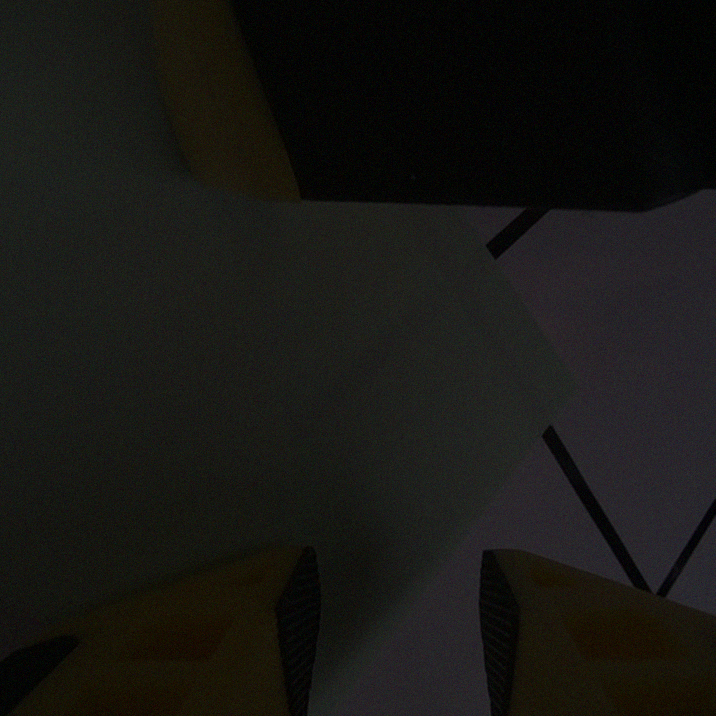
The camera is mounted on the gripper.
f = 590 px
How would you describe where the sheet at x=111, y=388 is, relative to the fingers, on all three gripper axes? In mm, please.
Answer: 42 millimetres left, 31 millimetres up, 6 millimetres forward
